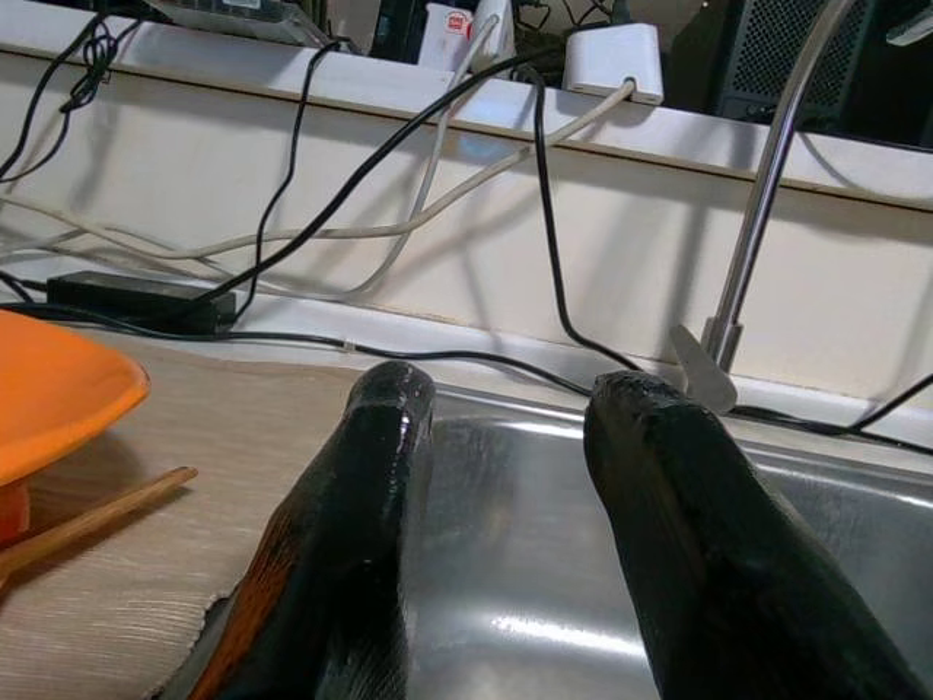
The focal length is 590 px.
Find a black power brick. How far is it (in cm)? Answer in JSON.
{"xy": [143, 302], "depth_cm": 46.2}
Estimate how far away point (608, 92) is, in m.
0.427
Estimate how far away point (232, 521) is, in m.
0.229
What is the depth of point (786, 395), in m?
0.508
